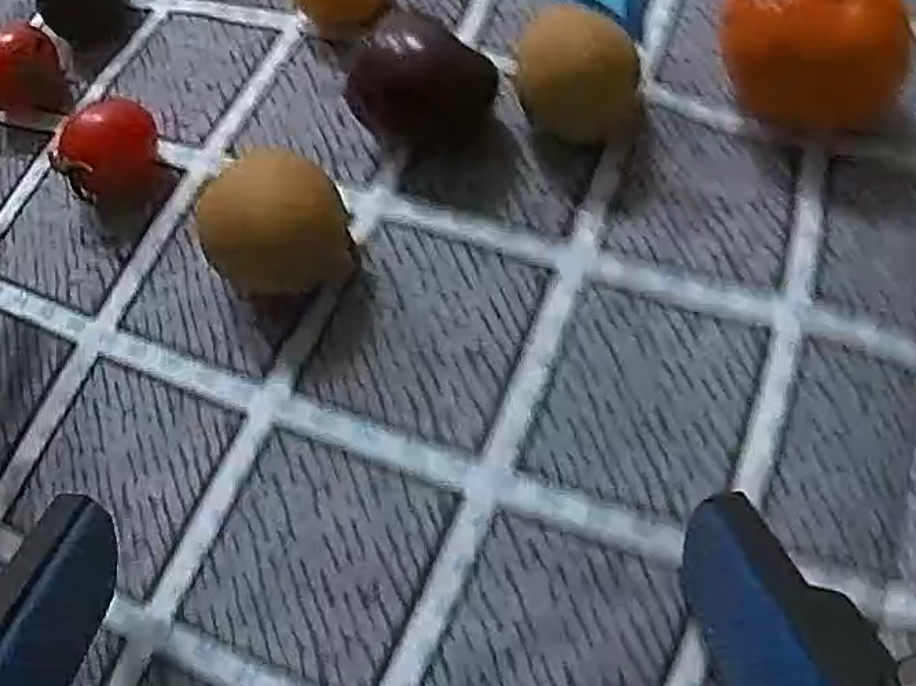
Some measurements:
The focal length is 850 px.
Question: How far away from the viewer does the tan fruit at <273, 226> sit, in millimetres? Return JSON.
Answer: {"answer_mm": 136}

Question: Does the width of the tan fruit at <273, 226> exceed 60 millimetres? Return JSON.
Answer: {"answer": false}

